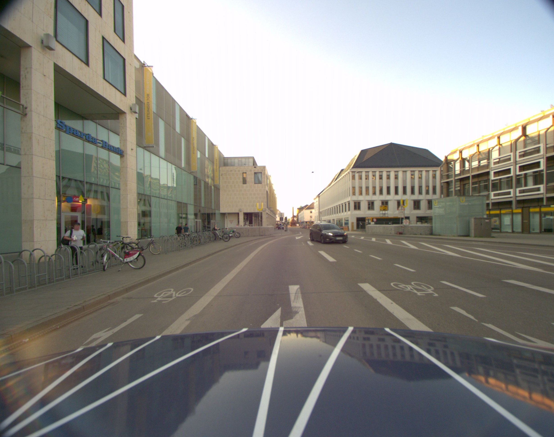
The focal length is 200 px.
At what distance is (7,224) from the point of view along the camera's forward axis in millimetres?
10526

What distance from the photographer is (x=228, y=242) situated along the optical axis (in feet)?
58.6

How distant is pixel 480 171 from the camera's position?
86.7ft

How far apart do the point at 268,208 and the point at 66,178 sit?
3704cm

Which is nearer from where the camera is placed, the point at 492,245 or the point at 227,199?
the point at 492,245

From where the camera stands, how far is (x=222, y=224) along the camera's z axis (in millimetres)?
47225

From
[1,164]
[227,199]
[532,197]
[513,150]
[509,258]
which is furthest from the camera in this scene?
[227,199]

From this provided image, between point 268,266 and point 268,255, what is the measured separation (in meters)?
2.78

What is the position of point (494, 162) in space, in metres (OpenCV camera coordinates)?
(26.85, -6.86, 24.94)

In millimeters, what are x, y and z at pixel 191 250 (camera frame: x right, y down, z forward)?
(-5537, 2085, 13365)

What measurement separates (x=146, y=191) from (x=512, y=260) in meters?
26.0

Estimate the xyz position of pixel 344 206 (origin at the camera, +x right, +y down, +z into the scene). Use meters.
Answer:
(15.91, -2.87, 48.21)

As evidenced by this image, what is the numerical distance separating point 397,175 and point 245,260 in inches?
1904

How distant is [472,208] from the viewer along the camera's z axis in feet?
65.2

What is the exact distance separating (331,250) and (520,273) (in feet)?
23.4

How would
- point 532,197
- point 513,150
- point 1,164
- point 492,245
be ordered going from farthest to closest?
point 513,150, point 532,197, point 492,245, point 1,164

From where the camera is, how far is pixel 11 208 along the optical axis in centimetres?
1070

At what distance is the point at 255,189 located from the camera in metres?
43.9

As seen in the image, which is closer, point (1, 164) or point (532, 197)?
point (1, 164)

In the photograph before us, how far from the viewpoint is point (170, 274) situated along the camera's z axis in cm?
681

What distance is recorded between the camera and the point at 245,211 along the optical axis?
43.9 m

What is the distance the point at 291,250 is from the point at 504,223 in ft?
98.8

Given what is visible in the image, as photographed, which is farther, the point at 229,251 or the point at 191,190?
the point at 191,190
